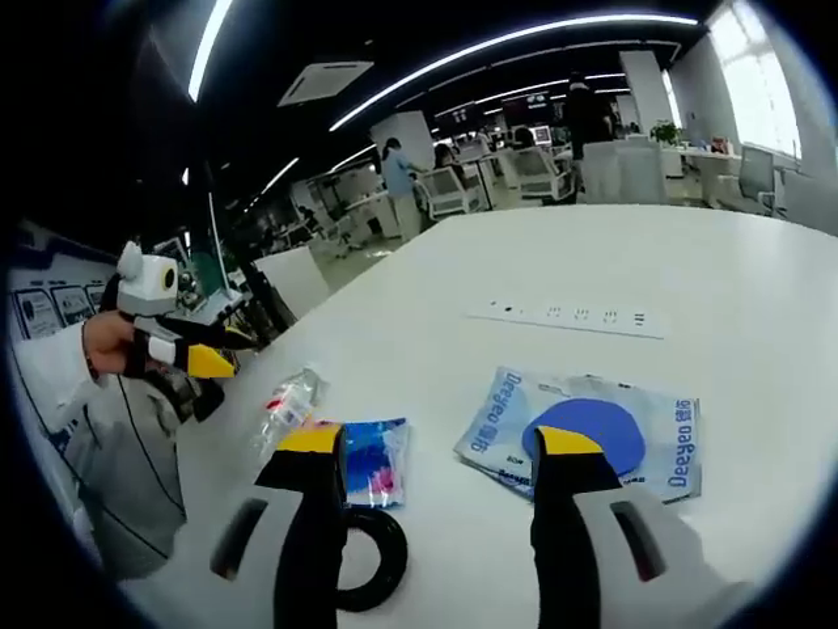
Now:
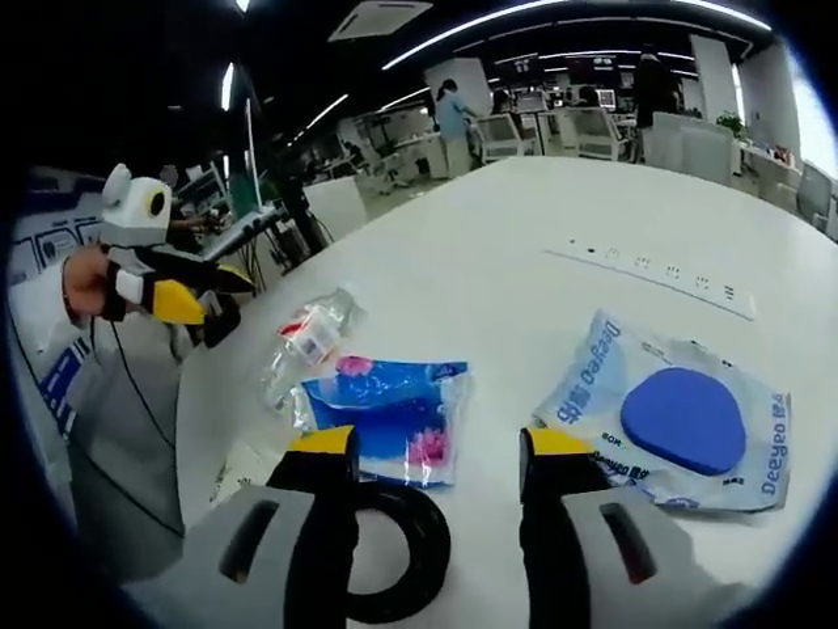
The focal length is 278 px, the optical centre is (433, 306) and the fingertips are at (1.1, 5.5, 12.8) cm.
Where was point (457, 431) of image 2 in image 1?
[402, 466]
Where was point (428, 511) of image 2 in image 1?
[390, 525]
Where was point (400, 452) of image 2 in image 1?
[364, 486]
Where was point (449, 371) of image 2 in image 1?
[393, 424]
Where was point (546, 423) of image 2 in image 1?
[464, 455]
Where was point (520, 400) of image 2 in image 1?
[446, 440]
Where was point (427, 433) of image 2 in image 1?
[382, 470]
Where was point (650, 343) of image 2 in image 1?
[547, 384]
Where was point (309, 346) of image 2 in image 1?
[289, 416]
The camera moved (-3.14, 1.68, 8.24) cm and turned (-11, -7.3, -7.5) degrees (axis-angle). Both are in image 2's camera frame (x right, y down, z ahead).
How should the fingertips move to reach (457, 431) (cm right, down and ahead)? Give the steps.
In image 1: (402, 466)
Lens distortion: too large to triangulate
Depth by eye: about 18.6 cm
Right of the camera: about 1.7 cm
Down from the camera: about 9.1 cm
From the fingertips = (right, down, depth) - fingertips = (1.7, 9.1, 18.6) - (1.1, 5.5, 12.8) = (0.6, 3.6, 5.8) cm
Would closing now pinch that exact spot? no
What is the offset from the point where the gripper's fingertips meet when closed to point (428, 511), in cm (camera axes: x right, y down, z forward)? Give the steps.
In image 1: (390, 525)
Lens distortion: too large to triangulate
Depth by eye: about 13.5 cm
Right of the camera: about -0.3 cm
Down from the camera: about 12.5 cm
From the fingertips = (right, down, depth) - fingertips = (-0.3, 12.5, 13.5) - (1.1, 5.5, 12.8) = (-1.4, 7.0, 0.7) cm
Would closing now pinch that exact spot? no
